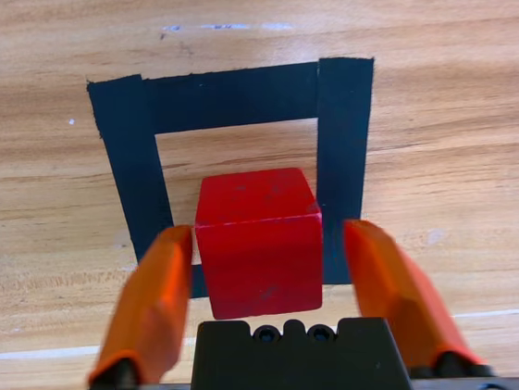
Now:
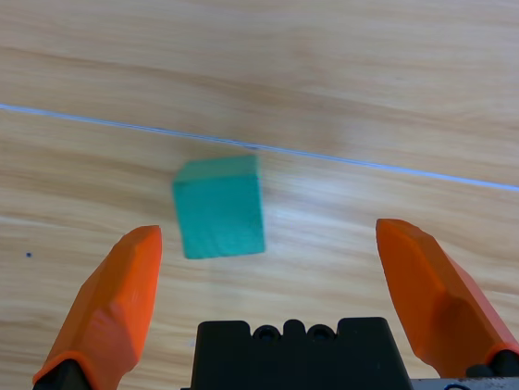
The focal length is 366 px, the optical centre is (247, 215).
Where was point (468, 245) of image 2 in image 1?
out of view
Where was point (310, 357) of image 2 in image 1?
on the gripper
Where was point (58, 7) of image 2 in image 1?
out of view
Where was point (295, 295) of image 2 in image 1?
out of view
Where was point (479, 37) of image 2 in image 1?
out of view
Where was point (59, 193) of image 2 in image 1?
out of view
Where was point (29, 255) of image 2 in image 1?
out of view
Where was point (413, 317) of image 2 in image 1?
on the gripper
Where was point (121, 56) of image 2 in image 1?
out of view
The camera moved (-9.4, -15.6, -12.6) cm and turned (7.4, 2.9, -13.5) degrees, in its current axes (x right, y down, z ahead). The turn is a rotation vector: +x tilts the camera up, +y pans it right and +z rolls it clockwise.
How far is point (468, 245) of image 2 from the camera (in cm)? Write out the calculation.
Match in image 1: out of view, so can't triangulate
Depth: about 21.8 cm
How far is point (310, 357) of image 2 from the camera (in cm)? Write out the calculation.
Match in image 1: it moves with the camera, so can't triangulate
Depth: about 7.0 cm
